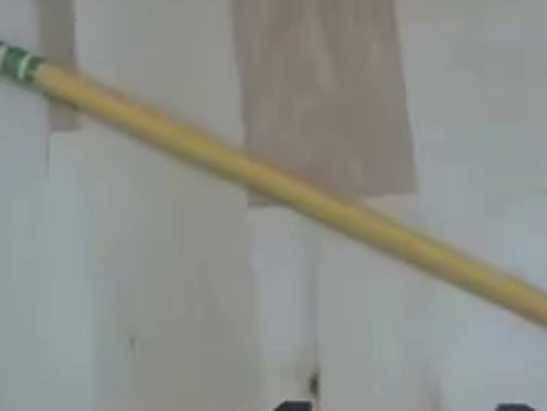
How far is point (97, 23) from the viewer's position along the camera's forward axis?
23.6 centimetres

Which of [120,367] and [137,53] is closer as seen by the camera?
[120,367]

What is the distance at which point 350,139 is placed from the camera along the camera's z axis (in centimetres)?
22.6

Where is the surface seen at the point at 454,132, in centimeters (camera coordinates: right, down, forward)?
(5.1, -2.0, 22.5)

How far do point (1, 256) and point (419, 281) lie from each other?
0.367 ft

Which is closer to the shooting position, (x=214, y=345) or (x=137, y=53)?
(x=214, y=345)

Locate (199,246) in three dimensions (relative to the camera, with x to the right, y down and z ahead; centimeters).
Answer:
(-1.9, 1.1, 21.9)

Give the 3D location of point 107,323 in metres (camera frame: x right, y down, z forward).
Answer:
(-0.043, 0.031, 0.214)

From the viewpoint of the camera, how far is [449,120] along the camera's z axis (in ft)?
0.743

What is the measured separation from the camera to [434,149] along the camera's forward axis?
0.224 meters

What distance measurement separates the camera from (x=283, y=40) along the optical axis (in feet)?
0.765

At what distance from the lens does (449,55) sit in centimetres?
23.1

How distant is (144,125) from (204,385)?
0.235ft

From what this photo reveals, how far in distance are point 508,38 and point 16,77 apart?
0.138 m

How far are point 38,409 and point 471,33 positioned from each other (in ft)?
0.516

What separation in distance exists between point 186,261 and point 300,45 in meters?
0.069

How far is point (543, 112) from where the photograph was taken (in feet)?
0.743

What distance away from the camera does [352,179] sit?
0.223 meters

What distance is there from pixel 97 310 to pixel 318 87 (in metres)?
0.086

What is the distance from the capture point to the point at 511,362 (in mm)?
209
